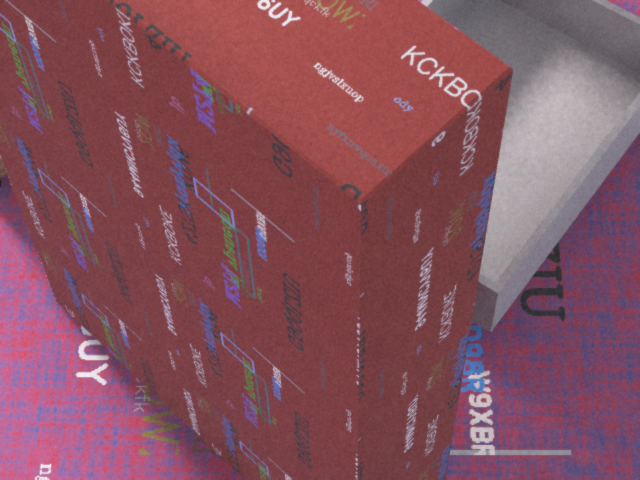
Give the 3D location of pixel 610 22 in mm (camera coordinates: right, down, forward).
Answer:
(144, -108, 695)

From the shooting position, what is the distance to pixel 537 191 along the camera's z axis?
676 mm

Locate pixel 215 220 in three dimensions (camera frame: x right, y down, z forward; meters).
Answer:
(-0.031, -0.006, 0.409)

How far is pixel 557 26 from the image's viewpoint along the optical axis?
2.373 feet

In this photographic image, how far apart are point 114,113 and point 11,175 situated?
0.156 metres

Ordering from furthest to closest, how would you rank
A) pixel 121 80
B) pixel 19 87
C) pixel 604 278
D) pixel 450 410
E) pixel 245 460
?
pixel 604 278 > pixel 245 460 > pixel 450 410 > pixel 19 87 > pixel 121 80

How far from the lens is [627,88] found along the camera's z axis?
27.81 inches

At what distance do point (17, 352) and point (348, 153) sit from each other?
1.144 feet

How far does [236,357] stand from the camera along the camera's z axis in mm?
489

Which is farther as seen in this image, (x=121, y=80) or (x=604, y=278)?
(x=604, y=278)

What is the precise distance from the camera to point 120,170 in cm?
44.5

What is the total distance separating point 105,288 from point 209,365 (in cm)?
6.7

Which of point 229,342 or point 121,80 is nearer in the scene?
point 121,80

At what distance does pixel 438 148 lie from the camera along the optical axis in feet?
1.116

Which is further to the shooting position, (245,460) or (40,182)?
(245,460)

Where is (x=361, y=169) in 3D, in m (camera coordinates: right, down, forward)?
(0.010, -0.017, 0.330)

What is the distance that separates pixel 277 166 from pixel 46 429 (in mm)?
313

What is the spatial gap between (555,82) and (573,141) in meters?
0.037

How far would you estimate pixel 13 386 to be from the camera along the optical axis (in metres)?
0.632

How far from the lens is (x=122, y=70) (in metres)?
0.384

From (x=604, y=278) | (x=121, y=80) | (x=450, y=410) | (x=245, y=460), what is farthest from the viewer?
(x=604, y=278)

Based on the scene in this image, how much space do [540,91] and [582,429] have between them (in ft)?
0.596

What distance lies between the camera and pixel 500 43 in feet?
2.370
